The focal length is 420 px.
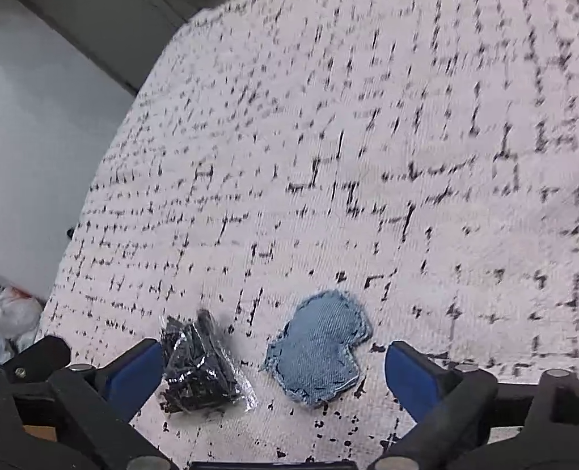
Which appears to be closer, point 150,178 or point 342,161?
point 342,161

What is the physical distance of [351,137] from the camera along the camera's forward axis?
289mm

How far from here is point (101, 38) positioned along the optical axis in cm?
135.1

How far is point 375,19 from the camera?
1.143ft

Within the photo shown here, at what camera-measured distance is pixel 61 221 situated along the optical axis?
1.357 metres

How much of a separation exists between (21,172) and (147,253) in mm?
1168

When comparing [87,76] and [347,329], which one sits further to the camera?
[87,76]

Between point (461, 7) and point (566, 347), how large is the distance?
267mm

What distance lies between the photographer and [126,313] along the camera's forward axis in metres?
0.370

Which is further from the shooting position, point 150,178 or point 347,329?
point 150,178

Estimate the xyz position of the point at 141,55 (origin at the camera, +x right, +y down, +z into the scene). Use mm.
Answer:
(-544, -670, 1409)

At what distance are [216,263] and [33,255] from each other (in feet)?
4.100

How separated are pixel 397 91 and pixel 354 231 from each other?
0.112 metres

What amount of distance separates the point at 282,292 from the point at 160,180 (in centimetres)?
23.6

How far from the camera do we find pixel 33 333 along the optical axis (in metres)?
1.229

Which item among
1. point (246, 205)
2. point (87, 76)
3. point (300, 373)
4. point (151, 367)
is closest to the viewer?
point (151, 367)

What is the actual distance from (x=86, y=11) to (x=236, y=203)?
53.62 inches

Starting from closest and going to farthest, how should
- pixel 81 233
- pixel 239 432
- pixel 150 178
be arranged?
pixel 239 432, pixel 150 178, pixel 81 233

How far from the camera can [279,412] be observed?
0.221 meters

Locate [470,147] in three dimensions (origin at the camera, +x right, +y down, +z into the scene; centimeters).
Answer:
(10.2, -5.0, 22.1)

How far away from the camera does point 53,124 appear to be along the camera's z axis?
1.327 m

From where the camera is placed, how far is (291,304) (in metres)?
0.255

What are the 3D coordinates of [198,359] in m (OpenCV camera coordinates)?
(-0.056, 0.077, 0.251)
